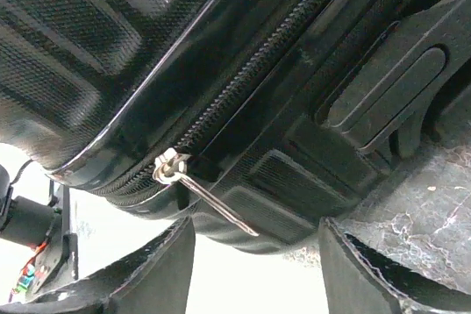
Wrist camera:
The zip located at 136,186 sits 4.7 centimeters from the gripper's fingertips.
